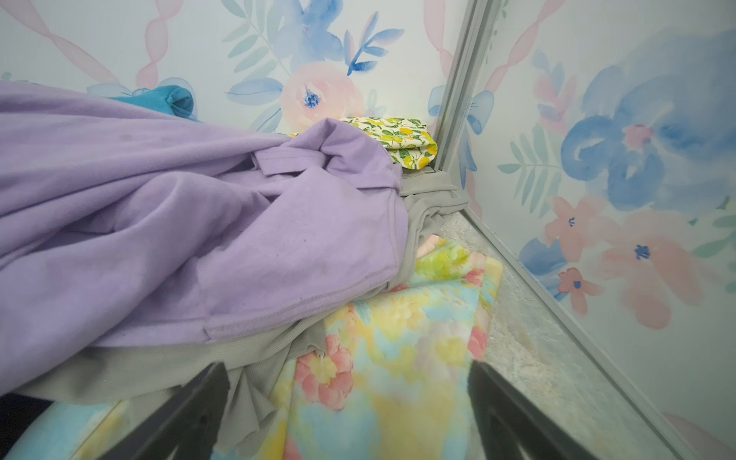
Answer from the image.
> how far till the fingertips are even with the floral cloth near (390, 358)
6.3 centimeters
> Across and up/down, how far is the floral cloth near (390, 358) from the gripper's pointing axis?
3.1 centimeters to the right; 7.2 centimeters down
